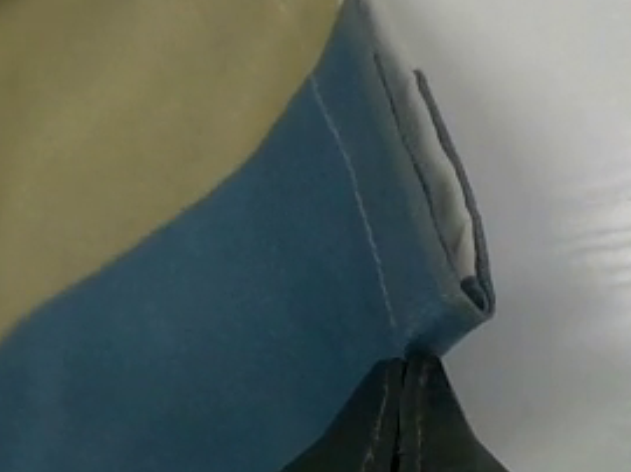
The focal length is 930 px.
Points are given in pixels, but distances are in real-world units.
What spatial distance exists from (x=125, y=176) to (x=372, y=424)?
0.142m

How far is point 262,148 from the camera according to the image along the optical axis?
0.749 feet

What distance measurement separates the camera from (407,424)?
113 millimetres

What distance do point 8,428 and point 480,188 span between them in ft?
0.438

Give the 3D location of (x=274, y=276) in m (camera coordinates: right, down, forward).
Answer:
(-0.009, 0.010, 0.221)

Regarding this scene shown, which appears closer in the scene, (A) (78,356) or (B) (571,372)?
(B) (571,372)

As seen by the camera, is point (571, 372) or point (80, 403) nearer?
point (571, 372)

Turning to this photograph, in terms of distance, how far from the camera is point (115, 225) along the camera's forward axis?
23.9cm

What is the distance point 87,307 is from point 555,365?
11.6 centimetres

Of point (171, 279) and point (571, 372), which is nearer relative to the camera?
point (571, 372)

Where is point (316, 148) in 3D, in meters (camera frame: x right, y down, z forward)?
(0.001, -0.020, 0.220)

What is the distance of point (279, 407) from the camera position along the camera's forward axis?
0.710ft

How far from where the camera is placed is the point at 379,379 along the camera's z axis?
0.436 feet

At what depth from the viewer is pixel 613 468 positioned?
203mm

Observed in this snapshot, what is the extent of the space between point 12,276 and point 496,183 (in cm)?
12.5

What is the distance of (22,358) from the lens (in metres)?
0.244

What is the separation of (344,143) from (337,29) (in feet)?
0.094

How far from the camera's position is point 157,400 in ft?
0.754

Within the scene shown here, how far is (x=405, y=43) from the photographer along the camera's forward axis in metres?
0.223

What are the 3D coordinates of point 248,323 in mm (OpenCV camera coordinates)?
(-15, 21, 222)

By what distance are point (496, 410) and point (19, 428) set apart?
0.120 meters
